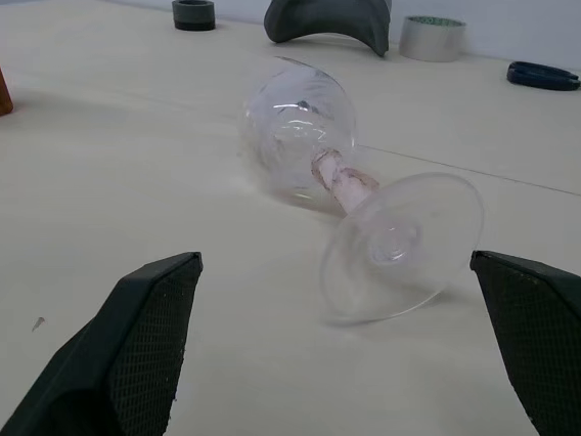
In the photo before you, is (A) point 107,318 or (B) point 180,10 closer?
(A) point 107,318

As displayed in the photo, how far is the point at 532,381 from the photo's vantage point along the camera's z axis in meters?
0.076

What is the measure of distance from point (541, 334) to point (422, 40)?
57.3 centimetres

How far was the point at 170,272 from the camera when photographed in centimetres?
8.3

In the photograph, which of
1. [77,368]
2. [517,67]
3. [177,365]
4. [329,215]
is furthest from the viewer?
[517,67]

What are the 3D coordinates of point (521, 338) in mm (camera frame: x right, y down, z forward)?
(47, 24, 80)

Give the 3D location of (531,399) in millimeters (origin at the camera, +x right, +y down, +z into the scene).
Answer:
(47, 35, 75)

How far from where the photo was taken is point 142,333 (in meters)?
0.067

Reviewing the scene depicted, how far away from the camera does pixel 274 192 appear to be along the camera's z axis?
25.7cm

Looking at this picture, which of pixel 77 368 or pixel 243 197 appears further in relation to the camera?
pixel 243 197

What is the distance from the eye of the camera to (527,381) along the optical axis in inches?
3.04

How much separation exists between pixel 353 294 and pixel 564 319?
12.0 cm

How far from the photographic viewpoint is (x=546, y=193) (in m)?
0.279

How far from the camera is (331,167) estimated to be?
0.233 metres

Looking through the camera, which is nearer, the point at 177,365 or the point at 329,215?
the point at 177,365

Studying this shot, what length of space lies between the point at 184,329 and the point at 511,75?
0.561 metres

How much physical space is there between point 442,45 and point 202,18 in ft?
1.203

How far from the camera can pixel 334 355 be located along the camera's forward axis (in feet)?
0.519

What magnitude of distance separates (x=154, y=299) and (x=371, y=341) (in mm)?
115

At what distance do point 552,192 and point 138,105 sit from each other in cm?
35.5

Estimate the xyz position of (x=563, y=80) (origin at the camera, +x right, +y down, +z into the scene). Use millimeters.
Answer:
(341, -172, 498)

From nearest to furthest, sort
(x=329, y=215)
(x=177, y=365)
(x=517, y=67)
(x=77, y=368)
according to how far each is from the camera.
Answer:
(x=77, y=368)
(x=177, y=365)
(x=329, y=215)
(x=517, y=67)

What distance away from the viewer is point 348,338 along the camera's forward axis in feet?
0.542
